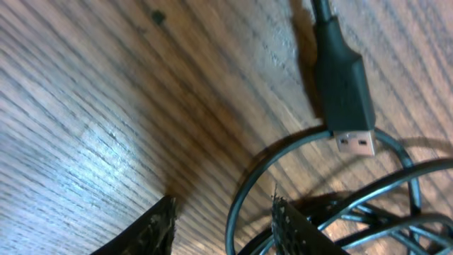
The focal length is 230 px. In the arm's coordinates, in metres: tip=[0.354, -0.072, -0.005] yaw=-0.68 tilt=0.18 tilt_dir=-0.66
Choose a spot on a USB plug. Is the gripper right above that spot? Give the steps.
USB plug: pixel (346, 92)
Spot straight below the gripper: (223, 201)
Offset right in the image ≈ 0.039 m
Offset up in the image ≈ 0.051 m
Image right, in the arm's axes = (cos(yaw), sin(yaw)) = (cos(-0.68), sin(-0.68)) = (0.778, -0.629)
Image up, in the arm's axes = (-sin(yaw), cos(yaw)) = (0.629, 0.778)
Move = offset right × image right + offset up × image up = 0.039 × (0.778, -0.629) + 0.051 × (0.629, 0.778) = (0.062, 0.015) m
Target = tip + move = (0.354, -0.072) + (0.062, 0.015) = (0.416, -0.057) m
Length of the move = √(0.062² + 0.015²) = 0.064 m
Lined up (within 0.02 m)? 0.064 ≥ 0.02, so no
